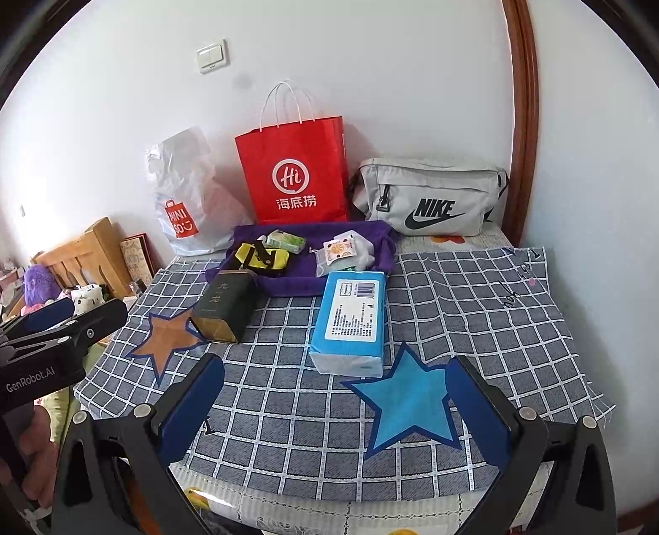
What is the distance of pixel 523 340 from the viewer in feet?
1.030

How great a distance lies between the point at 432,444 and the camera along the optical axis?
0.230 m

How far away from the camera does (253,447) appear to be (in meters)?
0.256

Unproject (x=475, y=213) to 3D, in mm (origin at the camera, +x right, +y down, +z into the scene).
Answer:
(339, -131, 529)

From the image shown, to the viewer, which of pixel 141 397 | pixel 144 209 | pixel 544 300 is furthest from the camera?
pixel 144 209

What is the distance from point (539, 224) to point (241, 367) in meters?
0.773

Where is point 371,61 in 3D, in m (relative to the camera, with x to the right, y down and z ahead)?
(0.098, -0.500, 0.476)

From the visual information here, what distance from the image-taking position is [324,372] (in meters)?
0.332

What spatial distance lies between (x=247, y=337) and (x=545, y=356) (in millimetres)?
484

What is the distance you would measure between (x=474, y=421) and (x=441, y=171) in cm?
56.0

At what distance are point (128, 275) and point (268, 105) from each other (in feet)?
2.953

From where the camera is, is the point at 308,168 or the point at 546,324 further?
the point at 308,168

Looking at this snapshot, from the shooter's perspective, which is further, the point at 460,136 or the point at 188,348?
the point at 460,136

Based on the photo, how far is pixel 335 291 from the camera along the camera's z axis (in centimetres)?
38.4

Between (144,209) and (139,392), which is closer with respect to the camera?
(139,392)

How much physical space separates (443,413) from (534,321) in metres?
0.240

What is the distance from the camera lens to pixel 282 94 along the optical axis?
1.779 ft

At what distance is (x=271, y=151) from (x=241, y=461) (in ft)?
1.878

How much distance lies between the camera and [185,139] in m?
0.450

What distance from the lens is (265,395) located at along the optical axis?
316 millimetres

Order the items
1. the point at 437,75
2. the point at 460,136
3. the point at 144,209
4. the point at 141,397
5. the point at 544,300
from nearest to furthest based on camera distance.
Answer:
the point at 141,397 < the point at 544,300 < the point at 437,75 < the point at 460,136 < the point at 144,209

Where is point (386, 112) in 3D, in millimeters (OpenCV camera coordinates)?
(139, -387, 555)

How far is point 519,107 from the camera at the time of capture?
45.1 cm
